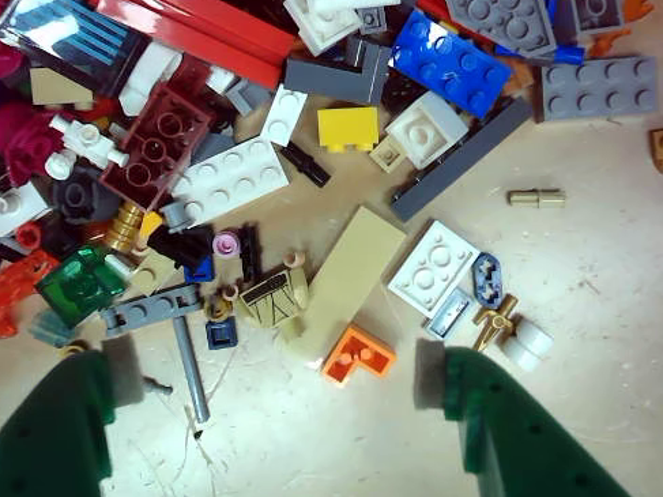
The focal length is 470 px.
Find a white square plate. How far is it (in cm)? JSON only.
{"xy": [434, 266], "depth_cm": 22.6}
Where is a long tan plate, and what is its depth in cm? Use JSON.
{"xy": [349, 277], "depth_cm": 22.9}
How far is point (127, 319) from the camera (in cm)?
22.4
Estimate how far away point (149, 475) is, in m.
0.25
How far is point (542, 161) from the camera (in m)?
0.23
